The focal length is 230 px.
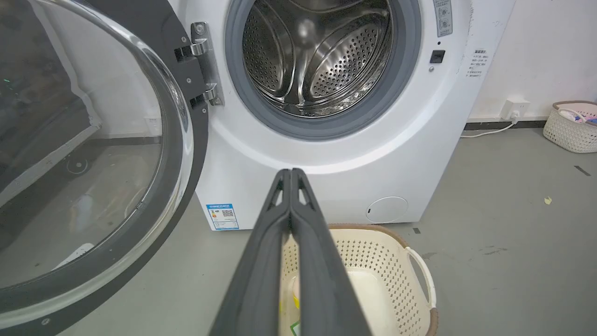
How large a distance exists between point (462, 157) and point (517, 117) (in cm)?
36.1

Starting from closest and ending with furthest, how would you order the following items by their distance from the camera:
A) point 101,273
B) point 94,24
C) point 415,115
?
point 94,24
point 101,273
point 415,115

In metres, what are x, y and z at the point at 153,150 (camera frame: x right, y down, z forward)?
(-0.202, -0.017, 0.322)

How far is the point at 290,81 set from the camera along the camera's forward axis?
78.0cm

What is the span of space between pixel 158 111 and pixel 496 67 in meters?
1.227

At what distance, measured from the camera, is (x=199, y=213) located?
2.453 feet

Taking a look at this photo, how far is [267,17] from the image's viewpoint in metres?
0.653

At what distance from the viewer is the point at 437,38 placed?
0.376 meters

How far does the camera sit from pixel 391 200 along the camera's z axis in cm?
59.0

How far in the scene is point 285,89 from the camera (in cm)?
80.1

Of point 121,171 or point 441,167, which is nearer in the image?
point 121,171

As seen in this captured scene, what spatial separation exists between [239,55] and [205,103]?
10.1cm

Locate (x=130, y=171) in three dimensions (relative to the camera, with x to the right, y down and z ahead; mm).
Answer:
(-225, 12, 308)

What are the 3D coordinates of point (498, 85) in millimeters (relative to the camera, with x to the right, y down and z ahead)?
(888, -341, 946)

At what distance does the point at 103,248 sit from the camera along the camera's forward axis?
0.285 meters

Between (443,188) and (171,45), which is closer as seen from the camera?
(171,45)

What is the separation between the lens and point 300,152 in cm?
51.1

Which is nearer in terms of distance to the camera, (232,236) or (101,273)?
(101,273)

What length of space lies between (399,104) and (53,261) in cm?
56.8

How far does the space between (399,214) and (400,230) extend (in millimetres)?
75

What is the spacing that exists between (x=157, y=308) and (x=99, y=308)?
14.8cm

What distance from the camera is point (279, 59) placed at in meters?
0.735

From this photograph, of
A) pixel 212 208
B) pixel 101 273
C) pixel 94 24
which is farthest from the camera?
pixel 212 208
